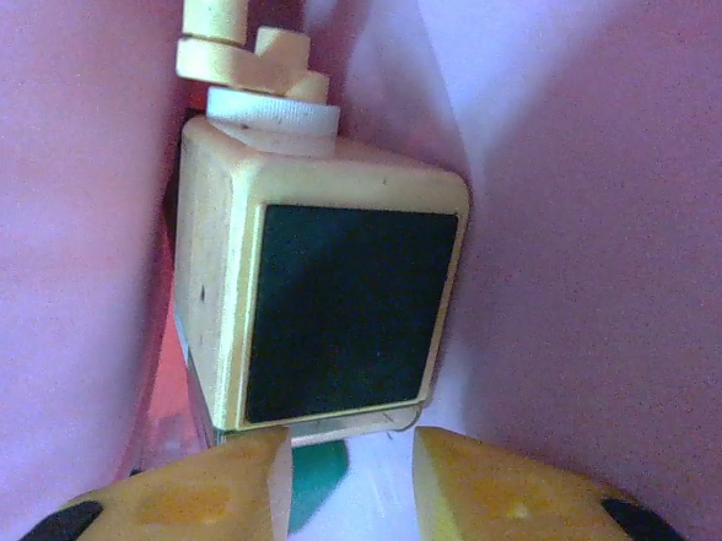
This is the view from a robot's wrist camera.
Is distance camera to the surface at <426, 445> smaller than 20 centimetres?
Yes.
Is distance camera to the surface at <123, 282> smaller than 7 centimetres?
No.
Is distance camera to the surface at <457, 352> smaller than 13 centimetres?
Yes.
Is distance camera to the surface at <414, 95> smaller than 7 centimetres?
No.
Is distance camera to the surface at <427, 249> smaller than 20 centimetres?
Yes.
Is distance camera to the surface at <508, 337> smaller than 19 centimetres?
Yes.
